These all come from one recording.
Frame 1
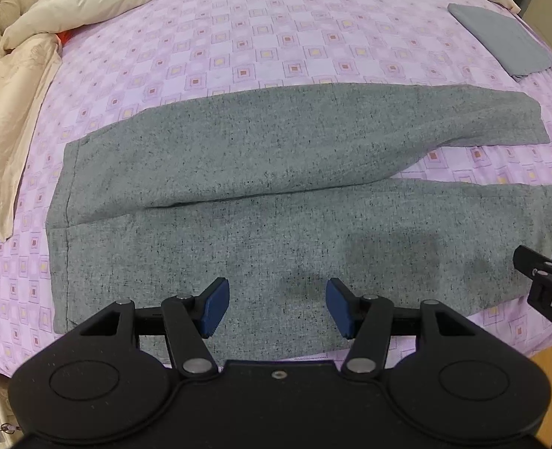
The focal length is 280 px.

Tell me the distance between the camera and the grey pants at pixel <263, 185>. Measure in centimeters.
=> 29.2 centimetres.
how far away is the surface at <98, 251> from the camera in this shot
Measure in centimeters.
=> 30.4 centimetres.
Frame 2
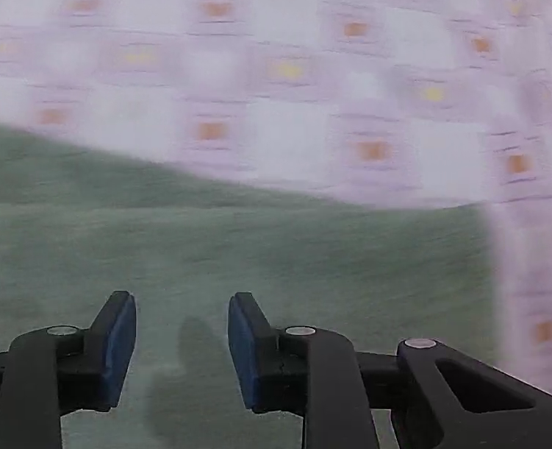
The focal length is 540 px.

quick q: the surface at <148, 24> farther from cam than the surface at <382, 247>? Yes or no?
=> Yes.
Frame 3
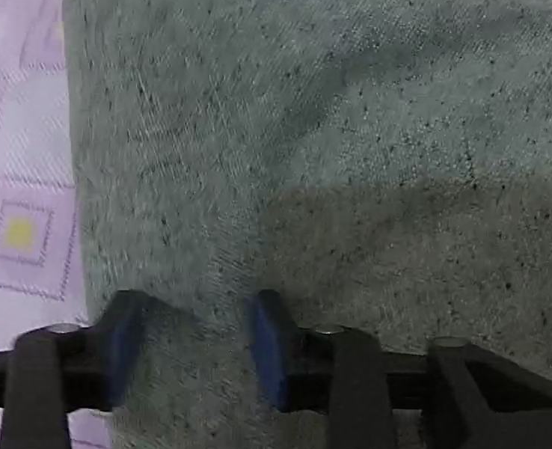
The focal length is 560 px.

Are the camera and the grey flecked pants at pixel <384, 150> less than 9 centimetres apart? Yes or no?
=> No.
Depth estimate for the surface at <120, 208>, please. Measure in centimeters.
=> 14.7 centimetres.
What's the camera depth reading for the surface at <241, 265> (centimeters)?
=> 14.6 centimetres.
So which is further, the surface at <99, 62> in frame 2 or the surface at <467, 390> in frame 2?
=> The surface at <99, 62> in frame 2.
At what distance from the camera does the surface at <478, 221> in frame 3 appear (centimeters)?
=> 15.1 centimetres.
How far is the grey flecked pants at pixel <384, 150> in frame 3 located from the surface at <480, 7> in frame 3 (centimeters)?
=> 6.3 centimetres.
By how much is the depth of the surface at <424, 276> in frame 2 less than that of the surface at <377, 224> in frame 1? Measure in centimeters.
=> 3.8 centimetres.
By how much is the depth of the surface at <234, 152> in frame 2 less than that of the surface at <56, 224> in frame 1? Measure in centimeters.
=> 5.2 centimetres.
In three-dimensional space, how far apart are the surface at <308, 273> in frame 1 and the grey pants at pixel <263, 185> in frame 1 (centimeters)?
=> 10.4 centimetres.
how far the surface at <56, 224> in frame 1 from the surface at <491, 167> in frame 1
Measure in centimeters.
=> 62.8 centimetres.
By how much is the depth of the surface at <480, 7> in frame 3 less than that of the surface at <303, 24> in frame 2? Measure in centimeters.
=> 14.3 centimetres.
